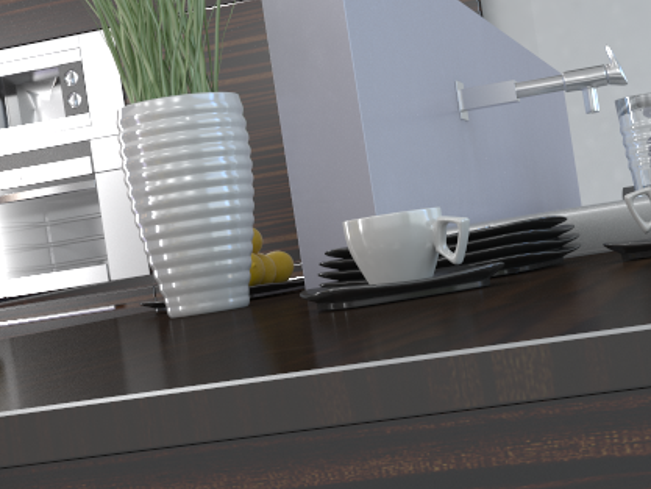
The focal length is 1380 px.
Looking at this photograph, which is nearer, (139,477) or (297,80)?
(139,477)

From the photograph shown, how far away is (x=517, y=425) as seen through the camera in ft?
1.59

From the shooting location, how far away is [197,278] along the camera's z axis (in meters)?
1.57

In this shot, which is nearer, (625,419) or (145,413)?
(625,419)

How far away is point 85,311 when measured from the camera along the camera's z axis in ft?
17.6

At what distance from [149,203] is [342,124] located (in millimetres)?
244

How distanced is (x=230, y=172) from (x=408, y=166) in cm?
32

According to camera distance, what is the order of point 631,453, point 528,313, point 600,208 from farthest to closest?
1. point 600,208
2. point 528,313
3. point 631,453

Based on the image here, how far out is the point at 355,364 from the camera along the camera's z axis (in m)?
0.50

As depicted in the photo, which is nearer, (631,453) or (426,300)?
(631,453)

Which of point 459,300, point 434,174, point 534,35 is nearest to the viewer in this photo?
point 459,300

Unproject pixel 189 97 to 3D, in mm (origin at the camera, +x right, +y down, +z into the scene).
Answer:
(-151, -164, 1558)

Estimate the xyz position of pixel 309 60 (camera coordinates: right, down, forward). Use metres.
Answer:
(-0.02, -0.22, 1.64)

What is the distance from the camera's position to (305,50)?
164cm

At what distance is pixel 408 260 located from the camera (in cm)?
106

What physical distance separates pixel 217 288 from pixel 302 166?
182 mm

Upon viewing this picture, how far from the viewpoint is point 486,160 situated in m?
2.39

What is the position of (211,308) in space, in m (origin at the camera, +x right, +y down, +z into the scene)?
(-0.13, 0.07, 1.58)

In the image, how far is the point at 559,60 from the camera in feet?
16.1

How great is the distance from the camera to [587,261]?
51.0 inches

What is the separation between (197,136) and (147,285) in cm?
385

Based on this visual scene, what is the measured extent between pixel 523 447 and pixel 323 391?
74mm
